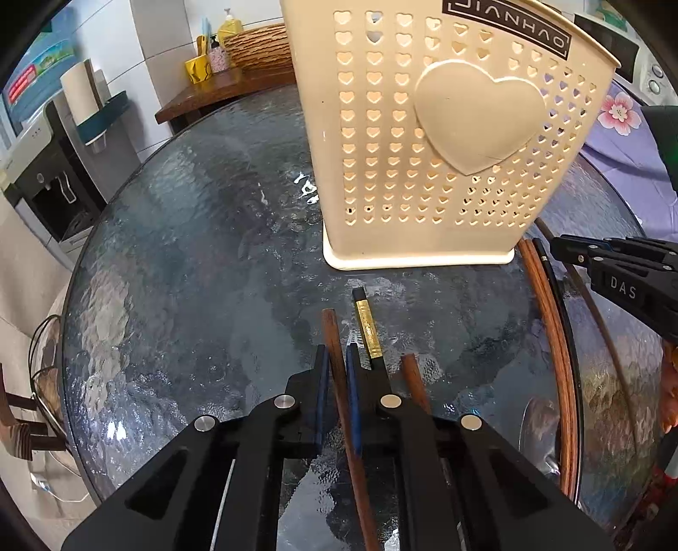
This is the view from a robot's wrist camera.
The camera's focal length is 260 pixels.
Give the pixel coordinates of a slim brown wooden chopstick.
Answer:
x=339, y=373
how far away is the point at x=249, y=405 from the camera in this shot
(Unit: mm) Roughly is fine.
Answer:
Approximately 121 millimeters
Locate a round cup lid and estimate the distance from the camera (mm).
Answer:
I can't answer that: there isn't a round cup lid in the photo.
